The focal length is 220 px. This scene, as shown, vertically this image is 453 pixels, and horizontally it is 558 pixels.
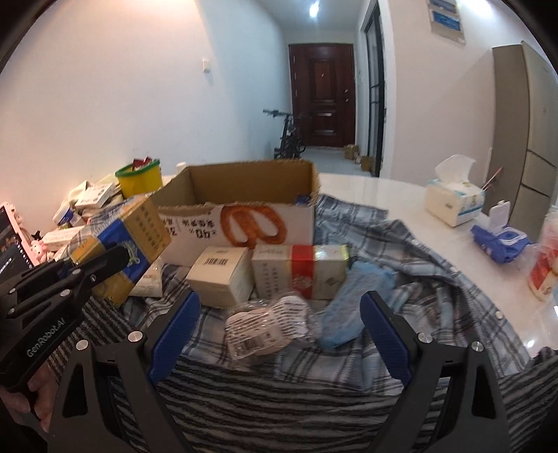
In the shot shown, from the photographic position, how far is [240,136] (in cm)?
175.0

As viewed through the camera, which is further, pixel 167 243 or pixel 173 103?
pixel 173 103

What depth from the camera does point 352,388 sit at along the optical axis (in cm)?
11.7

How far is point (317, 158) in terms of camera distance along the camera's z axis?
3.348 metres

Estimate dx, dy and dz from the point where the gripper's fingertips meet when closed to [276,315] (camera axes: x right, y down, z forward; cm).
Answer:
(-0.3, 2.3, 1.6)

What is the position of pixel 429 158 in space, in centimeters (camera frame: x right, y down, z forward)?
(113.3, -55.5, 124.2)

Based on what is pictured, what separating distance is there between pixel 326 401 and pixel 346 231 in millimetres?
240

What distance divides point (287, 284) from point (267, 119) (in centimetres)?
257.7

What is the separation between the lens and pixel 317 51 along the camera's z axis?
2.828 meters

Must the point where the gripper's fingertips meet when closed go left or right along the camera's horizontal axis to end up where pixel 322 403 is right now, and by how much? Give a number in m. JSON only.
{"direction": "right", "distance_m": 0.027}

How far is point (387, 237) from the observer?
0.878 feet

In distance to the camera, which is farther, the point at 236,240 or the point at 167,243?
the point at 236,240

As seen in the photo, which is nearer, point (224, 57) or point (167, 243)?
point (167, 243)

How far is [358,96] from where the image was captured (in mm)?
2991

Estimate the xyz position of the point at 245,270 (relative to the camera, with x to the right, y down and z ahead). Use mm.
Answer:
(-32, 37, 207)

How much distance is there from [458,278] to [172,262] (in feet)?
1.282

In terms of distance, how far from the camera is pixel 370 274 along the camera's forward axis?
0.162 metres

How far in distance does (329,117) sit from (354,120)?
19.26 inches

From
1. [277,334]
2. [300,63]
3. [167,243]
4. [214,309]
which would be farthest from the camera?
[300,63]

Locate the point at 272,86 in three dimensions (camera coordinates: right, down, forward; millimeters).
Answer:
(-71, -1978, 2405)

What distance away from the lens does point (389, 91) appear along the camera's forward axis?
1.211 m

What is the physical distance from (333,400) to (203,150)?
1414 millimetres

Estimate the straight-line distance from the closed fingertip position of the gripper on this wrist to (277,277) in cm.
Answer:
7.3

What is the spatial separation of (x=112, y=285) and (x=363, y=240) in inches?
11.78

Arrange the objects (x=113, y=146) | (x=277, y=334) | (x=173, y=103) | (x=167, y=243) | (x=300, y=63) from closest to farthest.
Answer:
(x=277, y=334), (x=167, y=243), (x=113, y=146), (x=173, y=103), (x=300, y=63)

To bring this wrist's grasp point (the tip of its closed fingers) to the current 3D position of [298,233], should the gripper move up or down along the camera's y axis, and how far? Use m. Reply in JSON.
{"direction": "up", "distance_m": 0.035}

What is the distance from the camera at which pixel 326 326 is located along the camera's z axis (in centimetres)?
15.5
